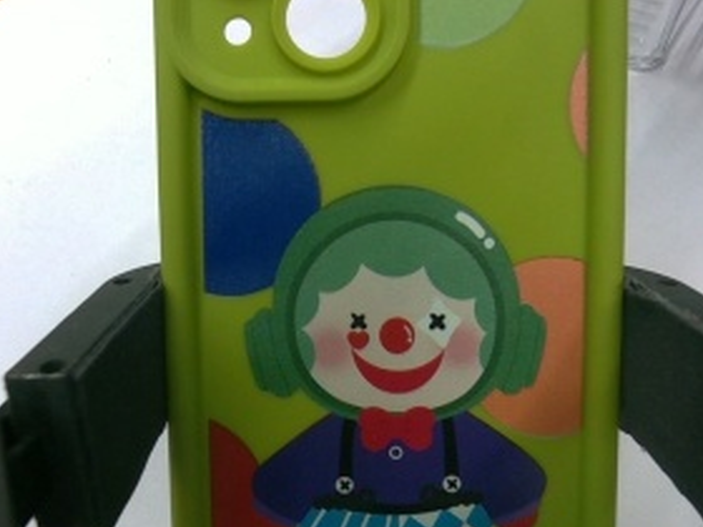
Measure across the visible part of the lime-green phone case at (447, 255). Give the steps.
Actual size ≈ 6.8 cm
Edge pixels: (164, 255), (618, 255)
Size in pixels = 618 - 164 = 454 px
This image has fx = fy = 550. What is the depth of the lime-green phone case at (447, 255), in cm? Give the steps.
Depth = focal length · actual size / size in pixels = 550 · 6.8 / 454 = 8.2 cm
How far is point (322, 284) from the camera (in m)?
0.08
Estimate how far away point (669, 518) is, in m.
0.14
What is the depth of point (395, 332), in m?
0.08
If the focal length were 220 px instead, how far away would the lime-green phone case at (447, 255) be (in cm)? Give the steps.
Depth = focal length · actual size / size in pixels = 220 · 6.8 / 454 = 3.3 cm
